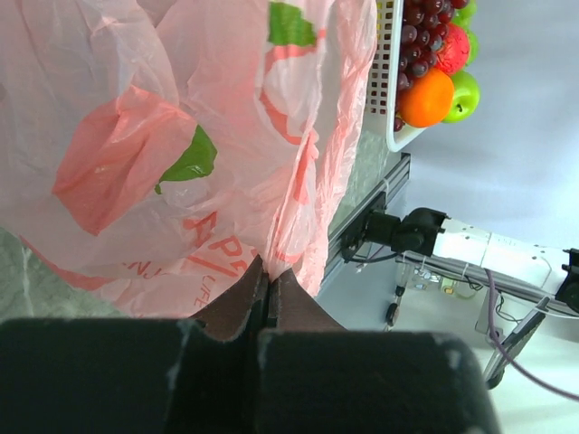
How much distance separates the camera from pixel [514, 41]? 68.1 cm
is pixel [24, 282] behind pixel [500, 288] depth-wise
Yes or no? no
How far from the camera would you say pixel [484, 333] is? 100.3 cm
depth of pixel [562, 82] 67.1 cm
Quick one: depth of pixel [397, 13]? 36.4 cm
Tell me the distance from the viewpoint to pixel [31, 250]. 22.1 cm
